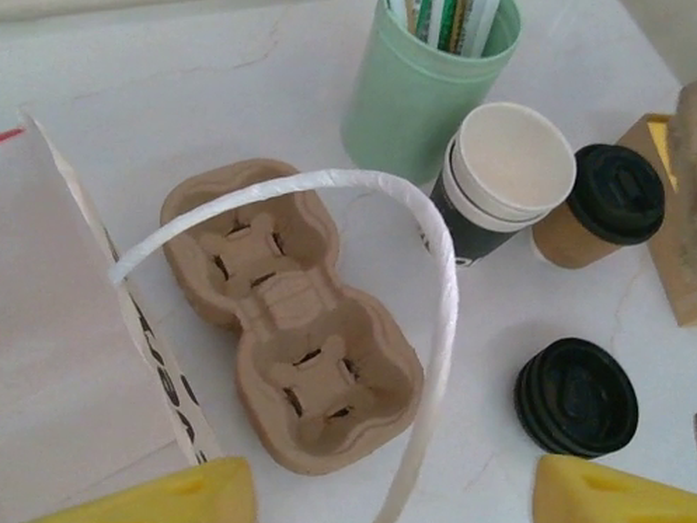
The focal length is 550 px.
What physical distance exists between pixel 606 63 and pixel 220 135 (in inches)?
17.99

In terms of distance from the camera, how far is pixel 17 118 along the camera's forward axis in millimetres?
460

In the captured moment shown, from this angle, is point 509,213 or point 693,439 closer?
point 509,213

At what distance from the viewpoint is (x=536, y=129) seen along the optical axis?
38.7cm

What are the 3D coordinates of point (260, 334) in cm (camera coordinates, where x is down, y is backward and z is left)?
(4.6, -34.7, 5.5)

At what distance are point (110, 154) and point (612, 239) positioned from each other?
0.405m

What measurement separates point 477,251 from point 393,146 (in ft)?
0.366

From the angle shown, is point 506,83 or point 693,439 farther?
point 506,83

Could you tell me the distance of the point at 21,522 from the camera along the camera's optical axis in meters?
0.344

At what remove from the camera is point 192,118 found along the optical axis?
0.491 meters

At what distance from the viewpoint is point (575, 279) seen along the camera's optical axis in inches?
19.57

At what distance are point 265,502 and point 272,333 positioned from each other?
0.121 m

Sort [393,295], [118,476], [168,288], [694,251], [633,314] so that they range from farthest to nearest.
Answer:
1. [633,314]
2. [393,295]
3. [168,288]
4. [118,476]
5. [694,251]

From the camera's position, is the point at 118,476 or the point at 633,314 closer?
the point at 118,476

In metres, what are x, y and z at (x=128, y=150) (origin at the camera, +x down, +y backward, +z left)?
(-0.091, -0.466, 0.180)

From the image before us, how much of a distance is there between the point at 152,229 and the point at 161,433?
15.7 centimetres

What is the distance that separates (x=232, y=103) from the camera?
507mm

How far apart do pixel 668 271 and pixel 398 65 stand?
330 millimetres

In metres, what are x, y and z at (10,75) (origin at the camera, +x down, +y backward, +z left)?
(-0.154, -0.475, 0.278)

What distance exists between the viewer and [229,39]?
536 millimetres

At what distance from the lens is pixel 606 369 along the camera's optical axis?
0.420 meters

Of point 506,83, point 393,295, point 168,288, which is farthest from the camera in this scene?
point 506,83

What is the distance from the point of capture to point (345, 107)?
1.737 feet
